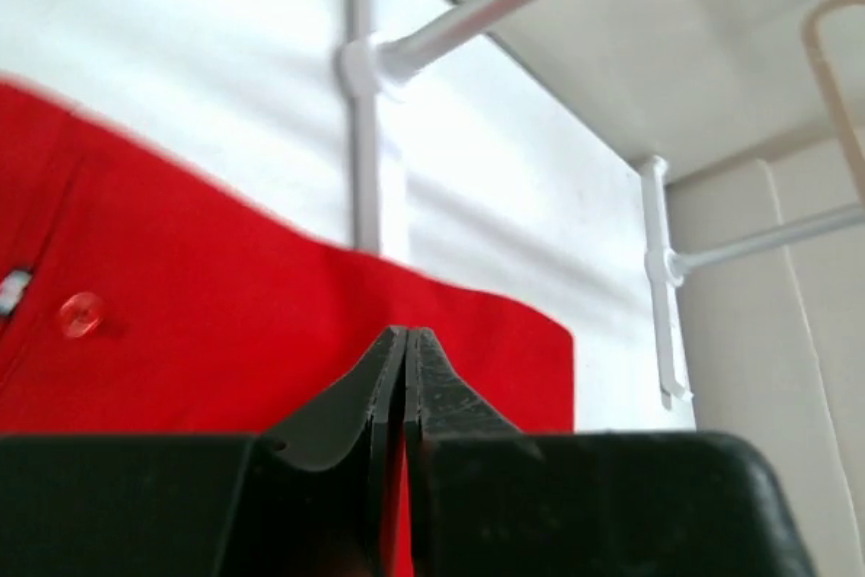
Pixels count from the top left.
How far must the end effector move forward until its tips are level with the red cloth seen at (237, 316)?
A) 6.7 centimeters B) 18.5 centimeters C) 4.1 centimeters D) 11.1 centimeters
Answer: A
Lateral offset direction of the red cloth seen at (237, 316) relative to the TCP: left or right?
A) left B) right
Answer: A
